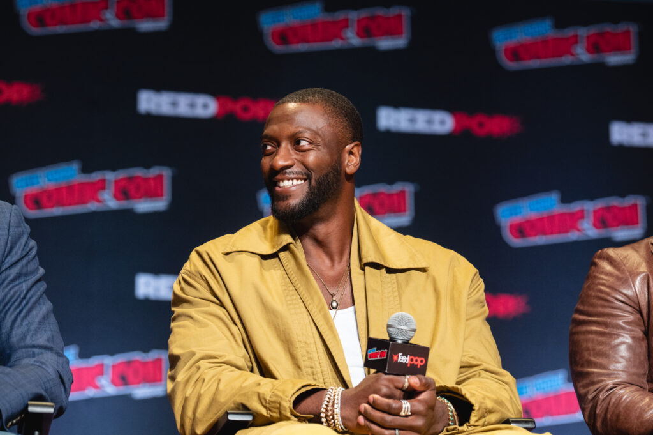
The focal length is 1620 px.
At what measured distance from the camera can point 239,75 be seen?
368 inches

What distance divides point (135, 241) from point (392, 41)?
204 centimetres

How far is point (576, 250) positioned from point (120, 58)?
294 centimetres

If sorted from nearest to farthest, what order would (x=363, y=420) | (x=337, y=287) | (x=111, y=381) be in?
(x=363, y=420) < (x=337, y=287) < (x=111, y=381)

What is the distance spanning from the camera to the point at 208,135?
9.18m

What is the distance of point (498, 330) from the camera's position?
947 cm

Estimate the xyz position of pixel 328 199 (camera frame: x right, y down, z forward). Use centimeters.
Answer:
(1, -6, 562)

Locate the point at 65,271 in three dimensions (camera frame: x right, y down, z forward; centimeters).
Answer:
(-140, 29, 873)

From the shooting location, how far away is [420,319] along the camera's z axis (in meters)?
5.29

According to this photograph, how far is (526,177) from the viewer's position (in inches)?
383

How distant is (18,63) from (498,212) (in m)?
2.91

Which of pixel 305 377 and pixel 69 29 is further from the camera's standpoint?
pixel 69 29

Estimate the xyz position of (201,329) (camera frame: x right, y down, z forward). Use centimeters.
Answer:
(-39, 35, 500)

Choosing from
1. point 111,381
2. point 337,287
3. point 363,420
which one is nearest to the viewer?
point 363,420

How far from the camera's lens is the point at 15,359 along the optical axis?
4.51m

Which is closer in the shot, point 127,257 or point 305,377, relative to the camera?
point 305,377

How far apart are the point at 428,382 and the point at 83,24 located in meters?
5.25

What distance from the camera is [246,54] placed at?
9406mm

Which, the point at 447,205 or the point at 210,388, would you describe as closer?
the point at 210,388

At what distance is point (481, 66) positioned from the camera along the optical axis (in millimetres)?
9844

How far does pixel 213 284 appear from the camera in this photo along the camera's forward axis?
5.18m

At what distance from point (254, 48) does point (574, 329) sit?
4.40 meters

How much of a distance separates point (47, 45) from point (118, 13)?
451 mm
